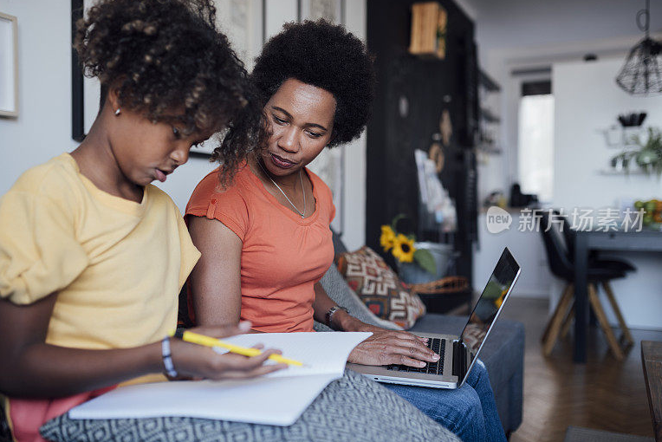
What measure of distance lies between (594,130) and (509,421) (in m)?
3.36

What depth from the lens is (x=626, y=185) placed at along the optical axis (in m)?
4.67

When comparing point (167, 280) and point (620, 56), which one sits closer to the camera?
point (167, 280)

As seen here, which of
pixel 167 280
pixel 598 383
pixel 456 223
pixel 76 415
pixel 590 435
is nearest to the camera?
pixel 76 415

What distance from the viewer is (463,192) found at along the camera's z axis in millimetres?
5404

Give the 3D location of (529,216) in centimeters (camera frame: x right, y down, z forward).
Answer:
(196, -5, 569)

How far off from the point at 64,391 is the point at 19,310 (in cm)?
13

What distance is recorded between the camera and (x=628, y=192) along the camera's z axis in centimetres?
466

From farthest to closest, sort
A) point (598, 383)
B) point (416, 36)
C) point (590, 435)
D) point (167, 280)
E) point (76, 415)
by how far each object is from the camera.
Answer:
point (416, 36)
point (598, 383)
point (590, 435)
point (167, 280)
point (76, 415)

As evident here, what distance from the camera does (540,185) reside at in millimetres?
6441

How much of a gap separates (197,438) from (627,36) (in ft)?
20.3

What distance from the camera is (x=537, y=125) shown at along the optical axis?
6439 mm

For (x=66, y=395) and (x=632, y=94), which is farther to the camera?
(x=632, y=94)

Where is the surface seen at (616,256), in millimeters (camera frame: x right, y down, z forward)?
(2293, 289, 4642)

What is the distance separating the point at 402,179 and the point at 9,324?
3.43 meters

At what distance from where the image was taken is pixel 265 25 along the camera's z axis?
2.37 metres

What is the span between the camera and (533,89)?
642 centimetres

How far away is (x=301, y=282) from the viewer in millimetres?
1385

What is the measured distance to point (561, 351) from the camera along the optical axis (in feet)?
12.6

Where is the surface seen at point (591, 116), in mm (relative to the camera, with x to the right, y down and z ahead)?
(2162, -867, 4795)

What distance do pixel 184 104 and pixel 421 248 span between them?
2436mm

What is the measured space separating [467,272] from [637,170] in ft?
6.00
